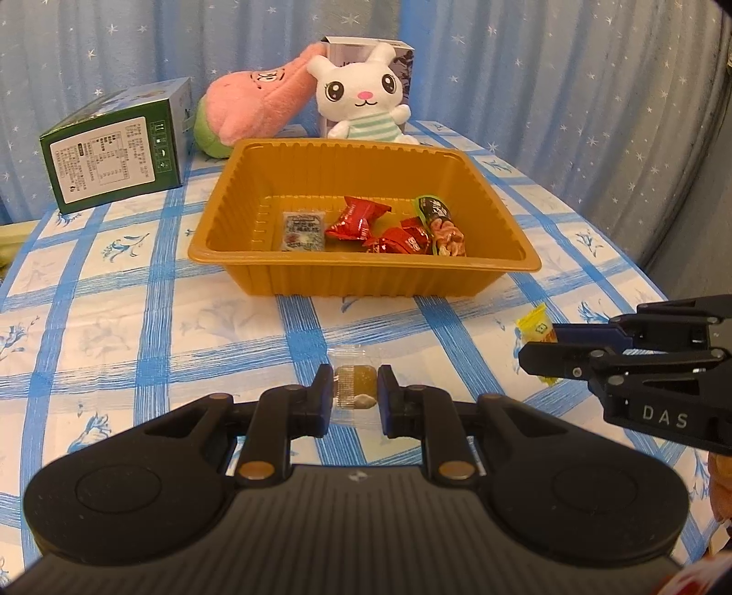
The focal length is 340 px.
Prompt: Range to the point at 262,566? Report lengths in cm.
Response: 3.6 cm

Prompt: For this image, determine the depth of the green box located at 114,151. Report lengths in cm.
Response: 33.4 cm

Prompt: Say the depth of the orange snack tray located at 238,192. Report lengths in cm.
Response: 30.8 cm

